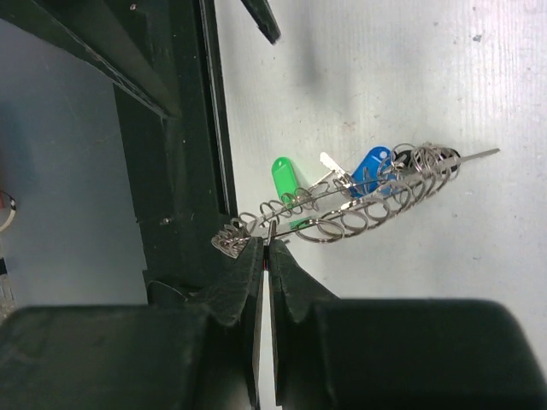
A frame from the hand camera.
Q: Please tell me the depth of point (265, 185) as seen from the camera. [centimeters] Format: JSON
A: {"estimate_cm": 34.0}
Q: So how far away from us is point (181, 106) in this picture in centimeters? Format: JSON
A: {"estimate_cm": 36.6}
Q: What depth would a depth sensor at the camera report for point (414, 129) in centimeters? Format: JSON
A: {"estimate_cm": 26.8}
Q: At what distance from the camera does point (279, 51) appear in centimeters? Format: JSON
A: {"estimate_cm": 30.6}
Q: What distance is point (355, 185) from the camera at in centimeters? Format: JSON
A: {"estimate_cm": 29.7}
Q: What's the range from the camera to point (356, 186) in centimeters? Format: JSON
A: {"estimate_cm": 29.7}
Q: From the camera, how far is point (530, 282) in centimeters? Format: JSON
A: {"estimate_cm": 25.3}
